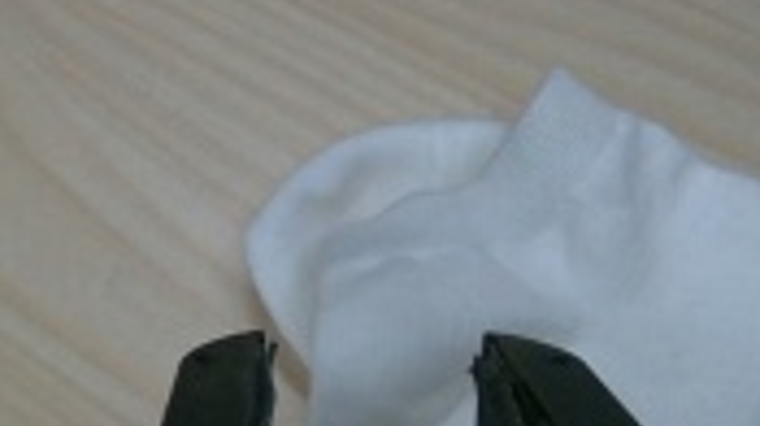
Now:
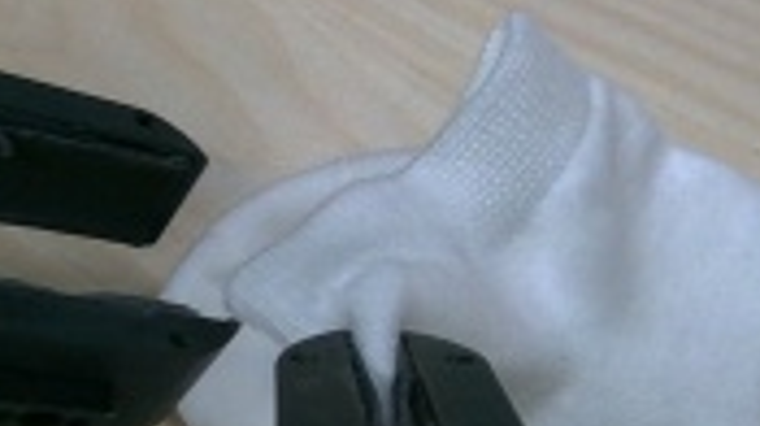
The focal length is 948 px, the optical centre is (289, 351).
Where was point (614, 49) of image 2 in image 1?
[284, 103]
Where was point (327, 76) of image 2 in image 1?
[30, 111]
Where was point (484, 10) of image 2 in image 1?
[177, 61]
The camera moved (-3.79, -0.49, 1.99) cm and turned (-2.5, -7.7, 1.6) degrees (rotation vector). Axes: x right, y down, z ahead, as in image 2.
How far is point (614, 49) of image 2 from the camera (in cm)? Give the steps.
Match in image 1: (284, 103)
Lens distortion: small
Without the rotation = (284, 103) rotated by (2.5, 7.7, -1.6) degrees = (405, 54)
Shift in x = 405 - 614 = -209 px
Pixels from centre = 405 - 289 = 116 px
Depth = (focal length · move right - pixels from centre · move ahead) / shift = (948 · (-3.79) - 116 · 1.99) / (-209) = (-3592.92 - 230.84) / (-209) = -3823.76 / (-209) = 18.3 cm
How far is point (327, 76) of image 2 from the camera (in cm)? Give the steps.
Match in image 1: (30, 111)
Lens distortion: small
Without the rotation = (30, 111) rotated by (2.5, 7.7, -1.6) degrees = (154, 79)
Shift in x = 154 - 327 = -173 px
Pixels from centre = 154 - 289 = -135 px
Depth = (focal length · move right - pixels from centre · move ahead) / shift = (948 · (-3.79) - (-135) · 1.99) / (-173) = (-3592.92 - (-268.65)) / (-173) = -3324.27 / (-173) = 19.2 cm
